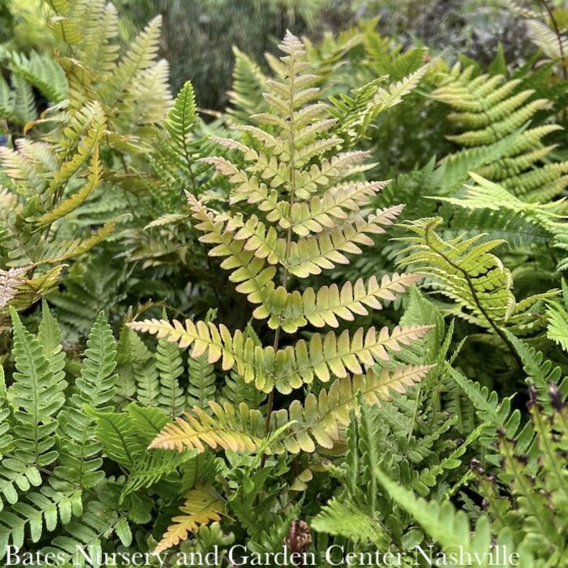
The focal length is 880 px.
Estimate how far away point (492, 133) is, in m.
0.951
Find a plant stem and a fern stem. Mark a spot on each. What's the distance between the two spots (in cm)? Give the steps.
Plant stem: at (288, 237), depth: about 68.0 cm
Fern stem: at (476, 301), depth: about 70.0 cm
Gap across the image: about 15.8 cm
Depth gap = 70.0 - 68.0 = 2.0 cm
Total distance = sqrt(gap across the image^2 + depth gap^2) = sqrt(15.8^2 + 2.0^2) = 15.9 cm
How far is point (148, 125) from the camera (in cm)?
91.1
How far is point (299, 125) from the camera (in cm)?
68.9
